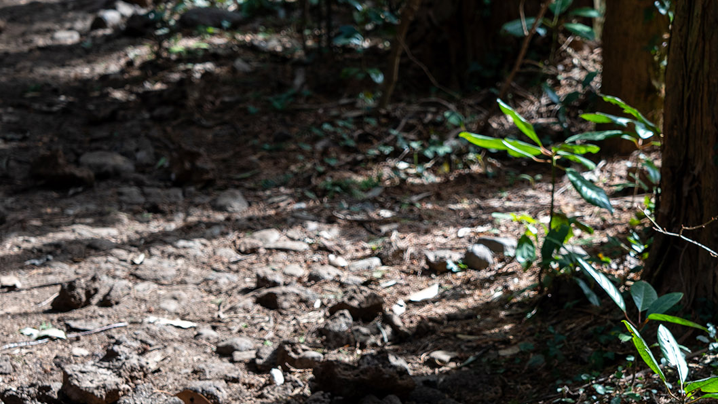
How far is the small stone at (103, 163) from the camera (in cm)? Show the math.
Opposite edges: (80, 164), (134, 164)
Physical size: about 23.3 cm
Apparent size = 134 - 80 = 54 px
Focal length: about 1060 px
Depth = focal length * physical size / apparent size = 1060 * 23.3 / 54 = 457.4 cm
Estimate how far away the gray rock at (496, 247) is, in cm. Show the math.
Opposite edges: (476, 241), (516, 247)
Physical size: about 14.8 cm
Apparent size = sqrt((516 - 476)^2 + (247 - 241)^2) = 40 px
Depth = focal length * physical size / apparent size = 1060 * 14.8 / 40 = 392.2 cm
